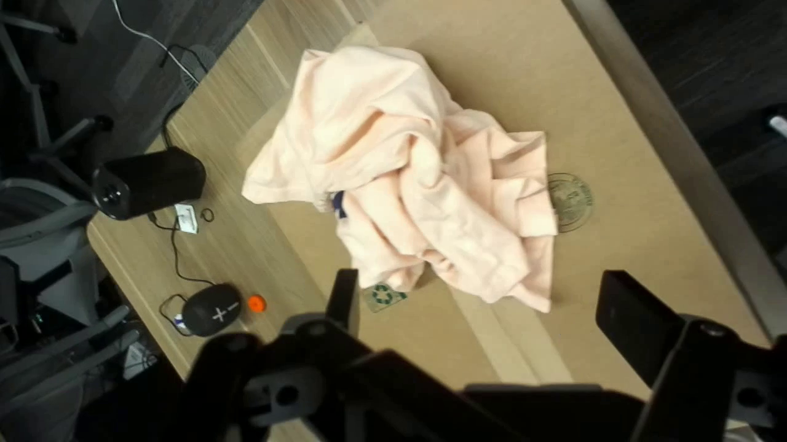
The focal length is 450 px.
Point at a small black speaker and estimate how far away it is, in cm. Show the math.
Position in the image: (149, 182)
Edges: (142, 155), (154, 210)
Size in the image = sqrt((154 - 142)^2 + (210 - 155)^2) = 56 px
Actual size ≈ 11.0 cm
Depth = focal length * actual size / size in the image = 450 * 11.0 / 56 = 88.4 cm
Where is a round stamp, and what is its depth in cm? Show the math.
Position in the image: (569, 191)
Edges: (565, 173), (579, 226)
Size in the image = sqrt((579 - 565)^2 + (226 - 173)^2) = 55 px
Actual size ≈ 4.6 cm
Depth = focal length * actual size / size in the image = 450 * 4.6 / 55 = 37.6 cm
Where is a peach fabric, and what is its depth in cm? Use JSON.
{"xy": [441, 177], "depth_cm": 33.0}
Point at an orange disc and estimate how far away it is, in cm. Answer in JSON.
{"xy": [258, 304], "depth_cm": 97.1}
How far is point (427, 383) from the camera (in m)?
0.088
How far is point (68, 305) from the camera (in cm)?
175.8
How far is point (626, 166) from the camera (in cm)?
34.5
